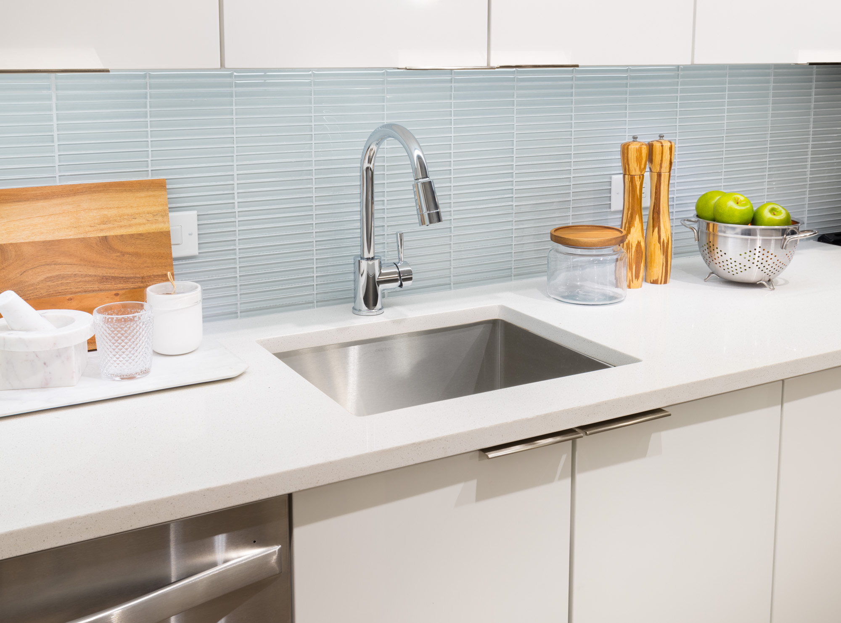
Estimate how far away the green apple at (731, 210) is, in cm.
173.1
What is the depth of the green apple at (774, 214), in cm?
169.6
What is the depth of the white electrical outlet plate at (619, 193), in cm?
191.2
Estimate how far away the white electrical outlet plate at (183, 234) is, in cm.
144.7
